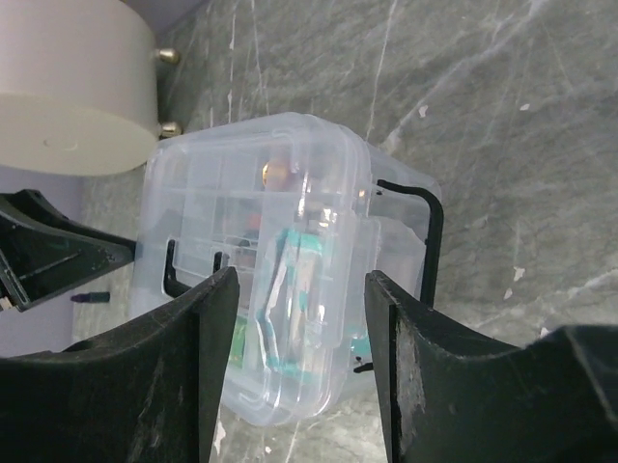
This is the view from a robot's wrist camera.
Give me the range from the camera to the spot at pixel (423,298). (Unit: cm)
About 22.3cm.

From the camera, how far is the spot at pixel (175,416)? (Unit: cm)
About 8.4cm.

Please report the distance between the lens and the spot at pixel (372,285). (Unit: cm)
About 13.0cm.

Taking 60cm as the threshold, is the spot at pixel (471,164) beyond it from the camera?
Nope.

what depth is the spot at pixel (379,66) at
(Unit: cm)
About 34.2cm.

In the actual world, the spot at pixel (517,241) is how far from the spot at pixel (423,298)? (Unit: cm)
About 8.8cm.

